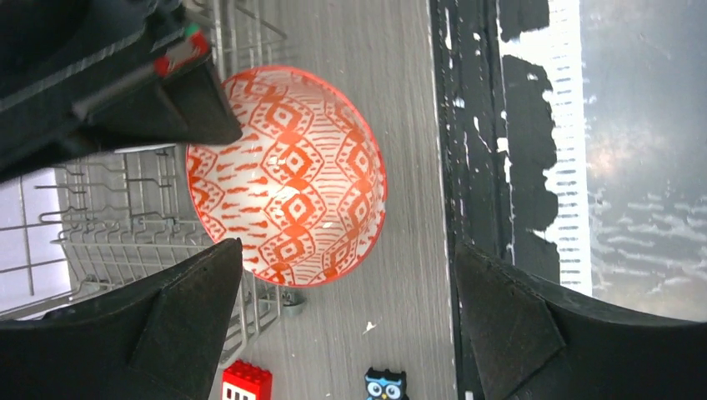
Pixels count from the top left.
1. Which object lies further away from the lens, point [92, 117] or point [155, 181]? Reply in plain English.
Point [155, 181], I'd say.
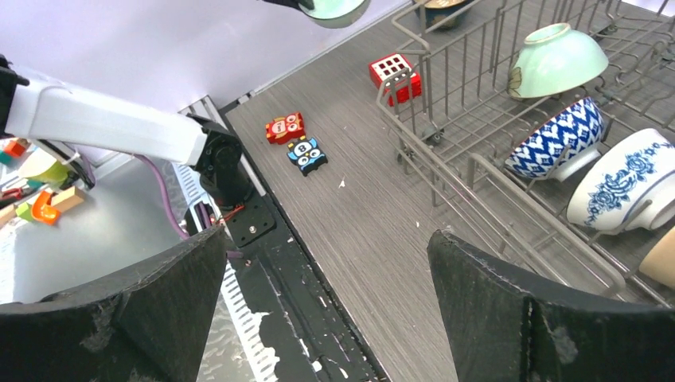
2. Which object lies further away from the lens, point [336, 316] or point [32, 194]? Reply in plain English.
Point [32, 194], I'd say.
